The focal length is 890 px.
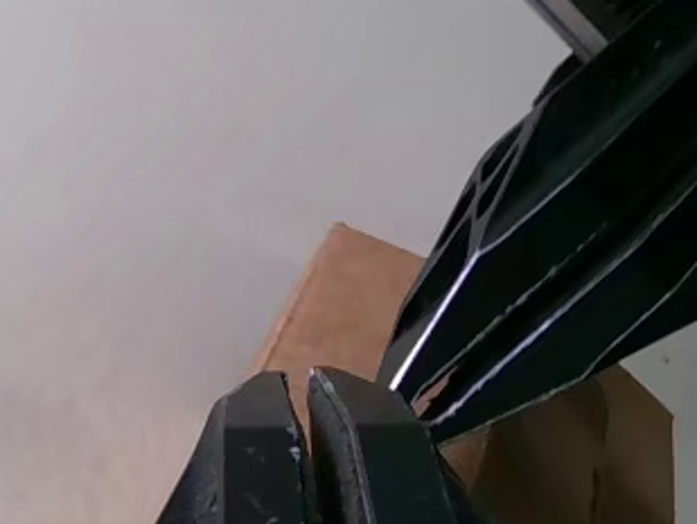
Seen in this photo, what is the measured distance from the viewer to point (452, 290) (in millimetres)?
107

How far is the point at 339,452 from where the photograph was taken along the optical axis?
2.96 inches

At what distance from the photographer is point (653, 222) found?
11.2cm

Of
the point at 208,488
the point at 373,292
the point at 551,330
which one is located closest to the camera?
the point at 208,488

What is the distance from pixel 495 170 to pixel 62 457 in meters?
0.096

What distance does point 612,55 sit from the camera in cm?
12.4

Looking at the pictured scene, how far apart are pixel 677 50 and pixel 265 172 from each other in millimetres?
143

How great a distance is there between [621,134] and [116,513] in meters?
0.107

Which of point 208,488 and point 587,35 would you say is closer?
point 208,488

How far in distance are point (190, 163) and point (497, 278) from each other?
0.147 m

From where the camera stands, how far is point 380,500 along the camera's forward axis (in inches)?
2.63

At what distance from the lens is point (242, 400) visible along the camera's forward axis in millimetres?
83

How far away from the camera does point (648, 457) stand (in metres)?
0.144

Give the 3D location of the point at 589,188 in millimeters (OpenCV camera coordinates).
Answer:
(28, -9, 112)

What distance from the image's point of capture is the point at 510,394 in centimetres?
10.6

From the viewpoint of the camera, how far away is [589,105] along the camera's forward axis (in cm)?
12.0

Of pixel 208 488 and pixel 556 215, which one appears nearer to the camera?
pixel 208 488

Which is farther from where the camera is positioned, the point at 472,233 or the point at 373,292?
the point at 373,292

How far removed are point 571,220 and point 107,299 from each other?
0.116 meters

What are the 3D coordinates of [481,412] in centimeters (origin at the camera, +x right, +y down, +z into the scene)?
(1.5, 1.8, 10.6)

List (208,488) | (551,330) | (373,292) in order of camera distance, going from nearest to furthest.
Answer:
(208,488) → (551,330) → (373,292)

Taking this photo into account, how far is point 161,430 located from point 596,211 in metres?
0.101

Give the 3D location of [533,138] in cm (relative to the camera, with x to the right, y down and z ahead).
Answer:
(2.3, -1.5, 11.8)
